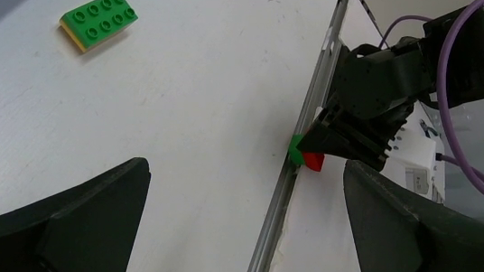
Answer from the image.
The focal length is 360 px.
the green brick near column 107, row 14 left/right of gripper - left
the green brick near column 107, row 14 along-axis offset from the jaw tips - 20.0 cm
